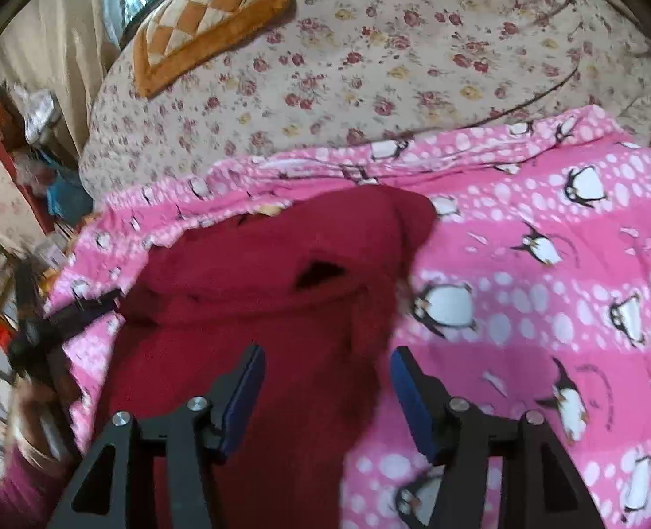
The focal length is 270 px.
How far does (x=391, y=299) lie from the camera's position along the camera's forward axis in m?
0.192

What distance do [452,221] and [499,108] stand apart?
7.01 inches

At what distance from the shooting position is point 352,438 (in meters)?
0.141

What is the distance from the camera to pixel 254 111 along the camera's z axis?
387mm

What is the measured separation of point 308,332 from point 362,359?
5.0 cm

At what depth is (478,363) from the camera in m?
0.143

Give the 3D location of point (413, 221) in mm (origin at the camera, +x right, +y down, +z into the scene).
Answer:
(82, -40, 241)

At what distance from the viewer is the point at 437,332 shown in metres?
0.171

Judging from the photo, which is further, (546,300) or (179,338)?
(179,338)

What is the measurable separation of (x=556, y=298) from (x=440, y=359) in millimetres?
107

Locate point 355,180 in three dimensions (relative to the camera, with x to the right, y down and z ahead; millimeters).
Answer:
(40, -110, 345)

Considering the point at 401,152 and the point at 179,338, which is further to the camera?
the point at 401,152

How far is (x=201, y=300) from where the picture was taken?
269 mm

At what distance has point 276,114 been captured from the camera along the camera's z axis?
0.369m

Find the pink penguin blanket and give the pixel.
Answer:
[559, 288]

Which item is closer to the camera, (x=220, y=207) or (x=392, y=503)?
(x=392, y=503)

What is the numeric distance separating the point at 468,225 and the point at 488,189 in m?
0.065

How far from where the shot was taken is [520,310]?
0.155 metres
